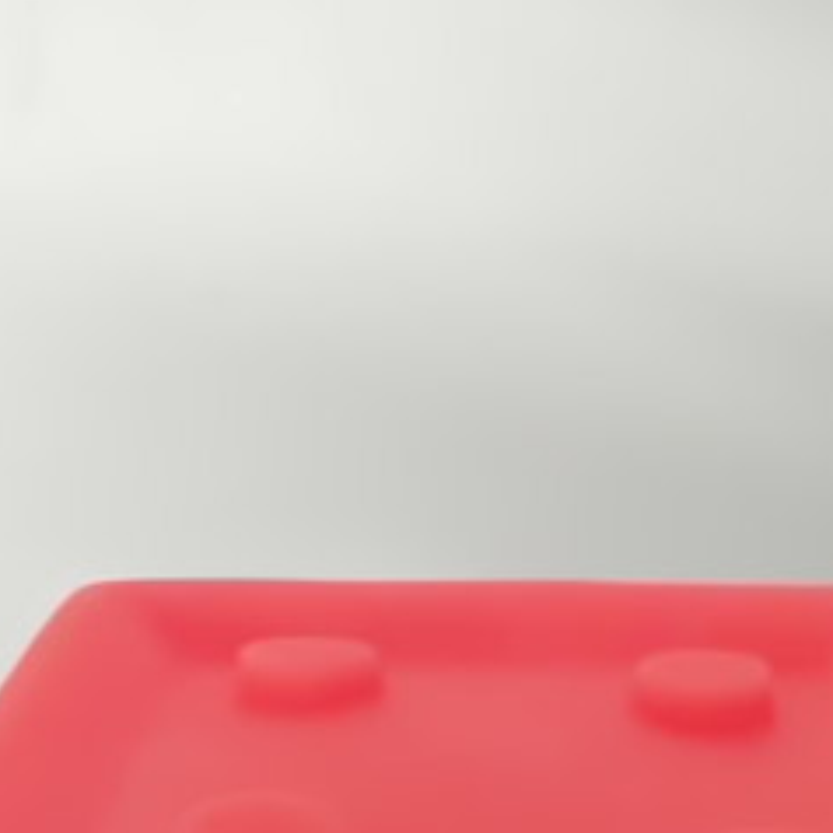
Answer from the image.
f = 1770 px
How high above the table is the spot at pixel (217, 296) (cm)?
About 0.0 centimeters
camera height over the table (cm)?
About 23.6 centimeters
